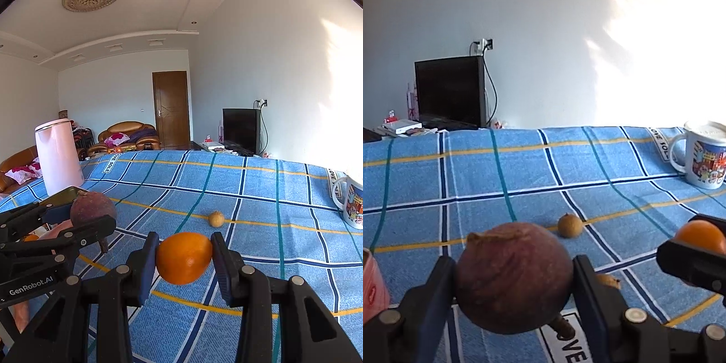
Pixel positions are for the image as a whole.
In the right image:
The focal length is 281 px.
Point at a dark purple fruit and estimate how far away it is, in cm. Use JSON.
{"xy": [514, 279], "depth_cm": 9.2}
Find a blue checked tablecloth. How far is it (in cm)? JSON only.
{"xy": [475, 199], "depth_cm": 34.6}
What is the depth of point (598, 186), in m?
0.383
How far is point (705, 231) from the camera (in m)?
0.120
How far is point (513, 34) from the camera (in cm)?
142.4
